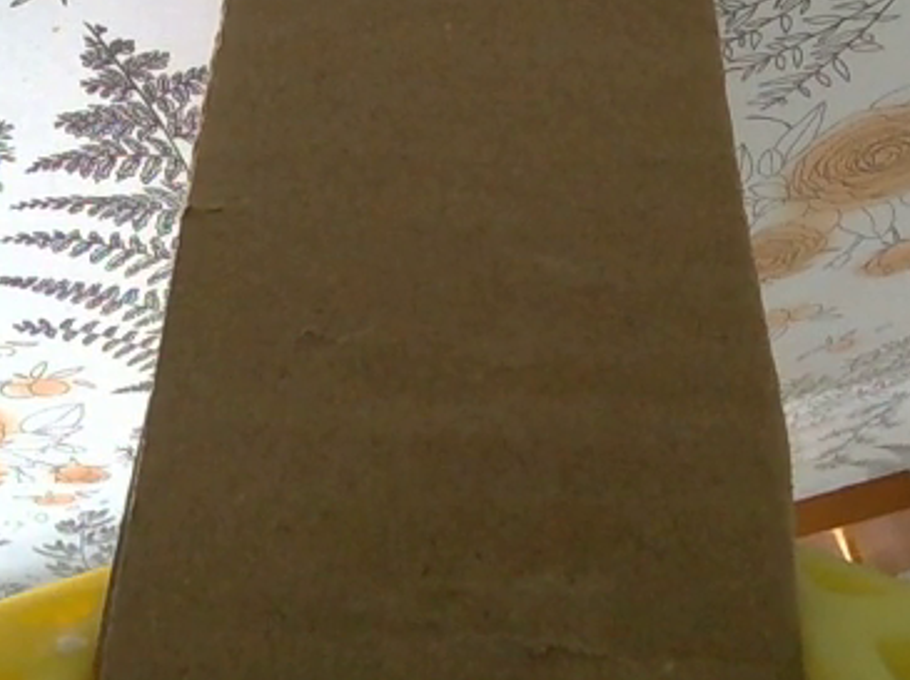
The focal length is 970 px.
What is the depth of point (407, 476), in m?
0.076
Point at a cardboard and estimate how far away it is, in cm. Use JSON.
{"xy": [452, 576], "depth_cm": 7.3}
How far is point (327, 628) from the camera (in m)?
0.071
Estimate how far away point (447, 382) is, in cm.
7.9
